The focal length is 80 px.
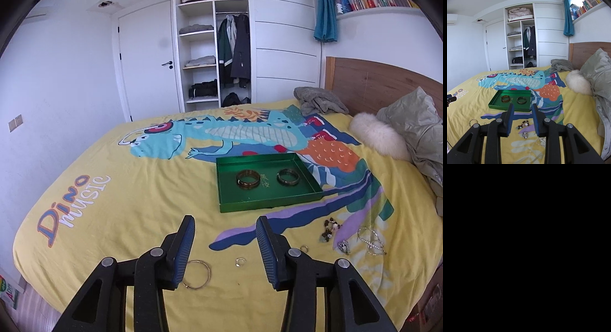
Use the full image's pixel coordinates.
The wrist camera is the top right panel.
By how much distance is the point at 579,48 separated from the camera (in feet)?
2.852

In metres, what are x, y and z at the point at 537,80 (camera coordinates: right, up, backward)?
(0.103, 0.023, -0.904)

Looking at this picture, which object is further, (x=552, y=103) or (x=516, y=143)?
(x=552, y=103)

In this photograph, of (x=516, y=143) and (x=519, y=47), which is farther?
(x=519, y=47)

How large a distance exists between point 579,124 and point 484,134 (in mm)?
335

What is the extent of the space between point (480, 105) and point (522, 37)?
65.06 inches

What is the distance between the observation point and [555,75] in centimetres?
85.0

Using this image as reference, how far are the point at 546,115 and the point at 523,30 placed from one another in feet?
6.245

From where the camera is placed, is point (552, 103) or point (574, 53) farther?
point (574, 53)

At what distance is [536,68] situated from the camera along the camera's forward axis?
1366mm

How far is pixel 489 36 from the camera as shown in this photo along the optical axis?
209.3cm

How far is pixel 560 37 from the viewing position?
4.497 ft

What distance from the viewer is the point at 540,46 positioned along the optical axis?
1.547m

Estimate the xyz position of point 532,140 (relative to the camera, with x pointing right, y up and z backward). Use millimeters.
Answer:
(21, -272, -287)

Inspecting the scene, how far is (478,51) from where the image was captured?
2.042 m

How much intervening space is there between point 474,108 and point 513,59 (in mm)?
1698

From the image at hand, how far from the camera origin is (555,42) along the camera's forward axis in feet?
4.742
